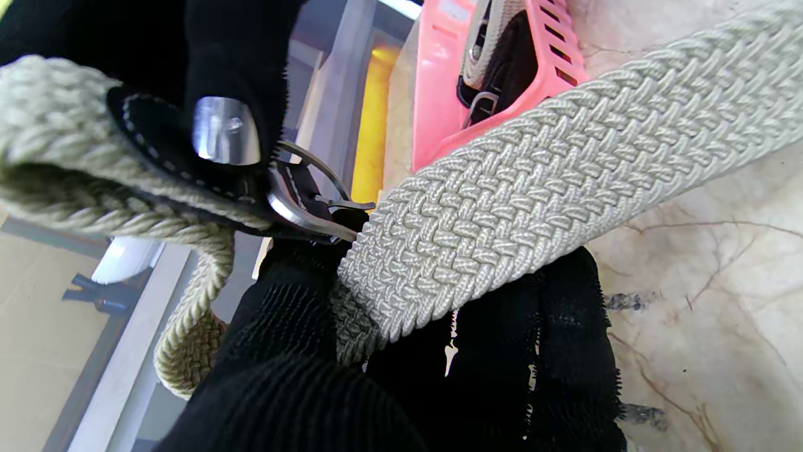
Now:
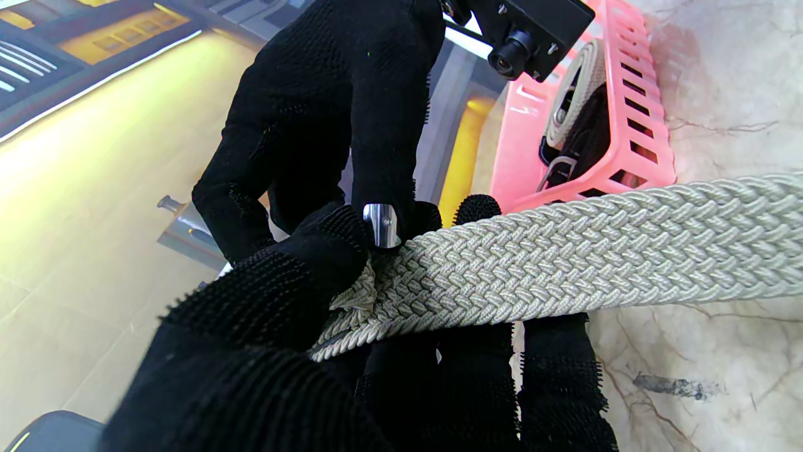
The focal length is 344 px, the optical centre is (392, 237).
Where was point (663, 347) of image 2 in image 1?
[599, 267]
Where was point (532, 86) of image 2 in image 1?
[443, 23]
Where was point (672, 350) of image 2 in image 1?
[607, 268]
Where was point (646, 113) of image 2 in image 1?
[563, 40]
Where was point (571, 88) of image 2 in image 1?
[484, 22]
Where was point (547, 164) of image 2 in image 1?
[467, 105]
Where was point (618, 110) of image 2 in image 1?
[541, 35]
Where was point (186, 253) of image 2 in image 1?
[45, 244]
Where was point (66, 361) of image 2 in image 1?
out of view
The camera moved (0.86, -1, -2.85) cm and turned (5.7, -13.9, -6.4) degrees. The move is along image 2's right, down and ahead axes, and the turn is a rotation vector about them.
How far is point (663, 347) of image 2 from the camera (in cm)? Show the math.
Same point in image 1: (599, 267)
Lens distortion: small
Without the rotation = (599, 267) rotated by (-5.7, 13.9, 6.4) degrees = (733, 346)
Disparity in x = 733 - 663 = 70 px
Pixels from centre = 733 - 392 = 341 px
Depth = (focal length * move right - pixels from centre * move ahead) / disparity = (344 * 0.86 - 341 * (-2.85)) / 70 = (295.84 - (-971.85)) / 70 = 1267.69 / 70 = 18.1 cm
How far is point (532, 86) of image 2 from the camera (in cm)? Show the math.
Same point in image 1: (443, 23)
Lens distortion: small
Without the rotation = (443, 23) rotated by (-5.7, 13.9, 6.4) degrees = (551, 66)
Disparity in y = 66 - 86 = -20 px
Pixels from centre = 66 - 237 = -171 px
Depth = (focal length * move down - pixels from centre * move ahead) / disparity = (344 * (-1) - (-171) * (-2.85)) / (-20) = (-344 - 487.35) / (-20) = -831.35 / (-20) = 41.6 cm
